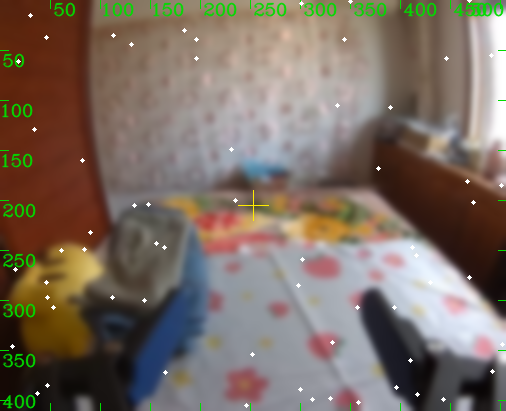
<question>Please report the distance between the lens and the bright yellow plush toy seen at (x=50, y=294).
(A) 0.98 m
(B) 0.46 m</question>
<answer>(B)</answer>
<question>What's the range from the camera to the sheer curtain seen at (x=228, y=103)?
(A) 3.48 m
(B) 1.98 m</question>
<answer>(B)</answer>
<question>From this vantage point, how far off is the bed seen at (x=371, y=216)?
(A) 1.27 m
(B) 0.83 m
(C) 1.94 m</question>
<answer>(A)</answer>
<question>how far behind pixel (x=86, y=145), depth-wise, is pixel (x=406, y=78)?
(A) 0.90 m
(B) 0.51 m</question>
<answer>(A)</answer>
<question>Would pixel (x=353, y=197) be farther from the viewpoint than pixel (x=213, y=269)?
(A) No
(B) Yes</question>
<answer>(B)</answer>
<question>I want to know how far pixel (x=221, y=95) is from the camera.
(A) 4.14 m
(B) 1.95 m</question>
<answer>(B)</answer>
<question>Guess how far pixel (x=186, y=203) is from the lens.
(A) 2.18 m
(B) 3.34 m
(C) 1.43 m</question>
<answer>(C)</answer>
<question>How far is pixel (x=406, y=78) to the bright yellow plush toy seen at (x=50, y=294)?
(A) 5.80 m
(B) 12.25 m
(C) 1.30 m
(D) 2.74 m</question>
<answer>(D)</answer>
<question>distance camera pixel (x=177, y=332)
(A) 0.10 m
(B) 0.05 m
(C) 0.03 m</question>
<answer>(A)</answer>
